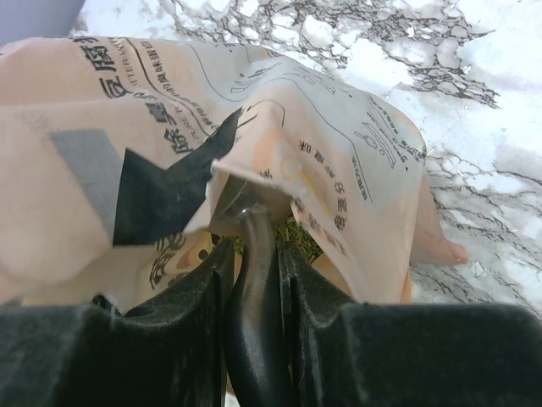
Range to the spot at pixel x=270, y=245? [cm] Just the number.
13.8

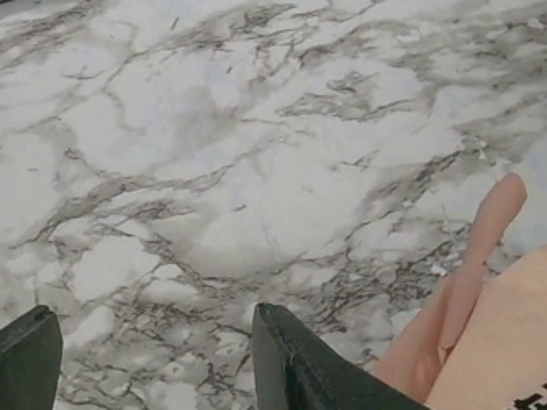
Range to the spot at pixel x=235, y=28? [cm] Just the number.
49.4

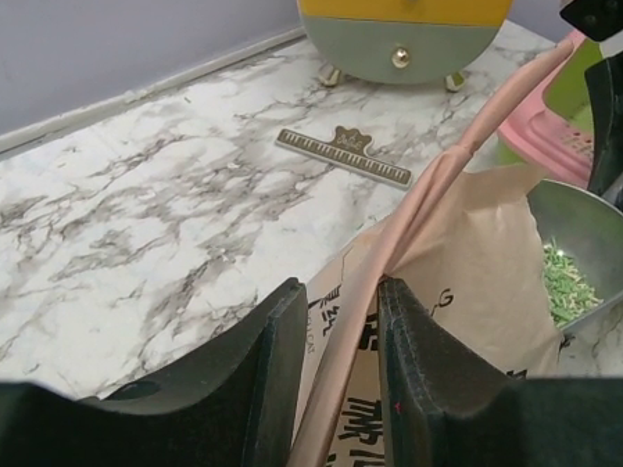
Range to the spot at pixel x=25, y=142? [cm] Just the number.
59.2

